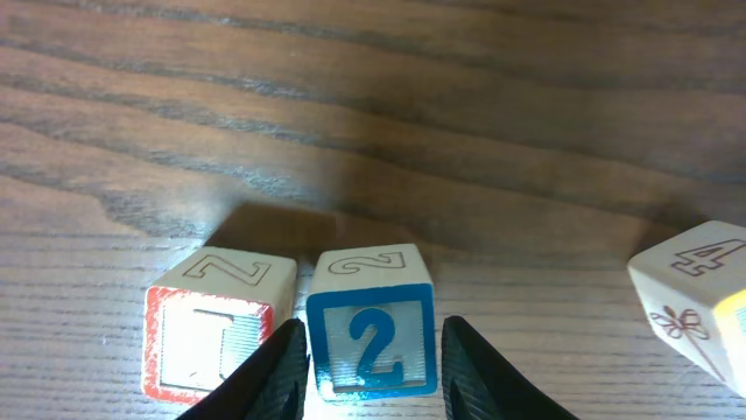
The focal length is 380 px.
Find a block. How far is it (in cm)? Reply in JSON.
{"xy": [371, 301], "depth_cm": 8.6}
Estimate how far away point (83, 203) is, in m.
0.112
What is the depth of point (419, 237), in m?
0.115
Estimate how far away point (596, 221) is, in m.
0.115
